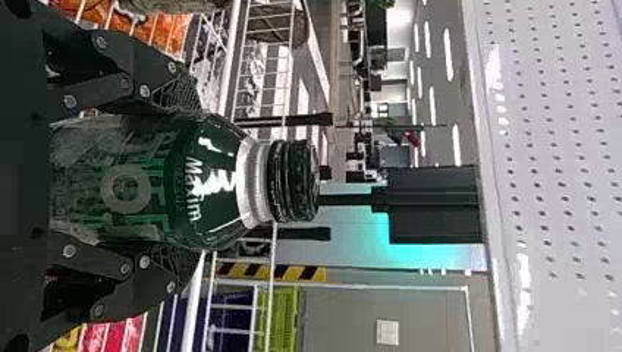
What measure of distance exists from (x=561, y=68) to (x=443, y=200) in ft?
3.072

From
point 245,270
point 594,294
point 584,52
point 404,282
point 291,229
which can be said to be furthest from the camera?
point 245,270

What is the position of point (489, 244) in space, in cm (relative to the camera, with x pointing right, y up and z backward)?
(18.8, -7.6, -34.4)

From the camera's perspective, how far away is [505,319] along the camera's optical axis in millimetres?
321

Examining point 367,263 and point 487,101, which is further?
point 367,263

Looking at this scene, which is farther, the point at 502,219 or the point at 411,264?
the point at 411,264

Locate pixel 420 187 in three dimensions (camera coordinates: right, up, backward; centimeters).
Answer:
(42.8, -5.1, -130.6)

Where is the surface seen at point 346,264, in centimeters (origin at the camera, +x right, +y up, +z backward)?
(19.4, -56.3, -198.8)

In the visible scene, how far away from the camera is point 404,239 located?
4.439 feet

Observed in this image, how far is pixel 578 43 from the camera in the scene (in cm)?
39.0

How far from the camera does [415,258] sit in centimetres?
192.7

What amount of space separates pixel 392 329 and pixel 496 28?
5.814 feet

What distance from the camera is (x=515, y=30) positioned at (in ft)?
1.344

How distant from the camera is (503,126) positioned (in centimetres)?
37.7

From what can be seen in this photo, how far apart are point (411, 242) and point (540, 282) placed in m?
1.058

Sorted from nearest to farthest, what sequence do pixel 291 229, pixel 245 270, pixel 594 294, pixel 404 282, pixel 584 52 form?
pixel 594 294
pixel 584 52
pixel 291 229
pixel 404 282
pixel 245 270

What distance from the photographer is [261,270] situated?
206.1 cm

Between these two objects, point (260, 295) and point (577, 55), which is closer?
point (577, 55)

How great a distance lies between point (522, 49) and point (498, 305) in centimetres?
31.4

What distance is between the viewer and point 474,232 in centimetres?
129.2

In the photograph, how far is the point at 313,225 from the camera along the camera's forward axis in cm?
211.8

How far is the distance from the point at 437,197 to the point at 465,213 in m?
0.131

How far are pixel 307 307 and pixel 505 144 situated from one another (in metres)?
1.833
